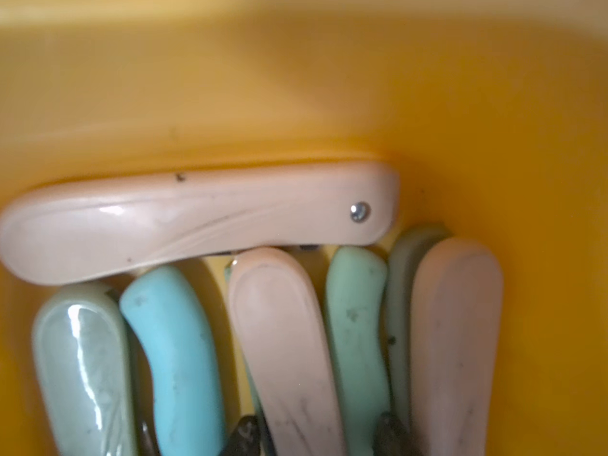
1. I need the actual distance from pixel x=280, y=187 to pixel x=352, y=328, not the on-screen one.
roughly 4.2 centimeters
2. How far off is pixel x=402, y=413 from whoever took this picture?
roughly 9.2 centimeters
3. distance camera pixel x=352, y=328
roughly 9.0 centimeters
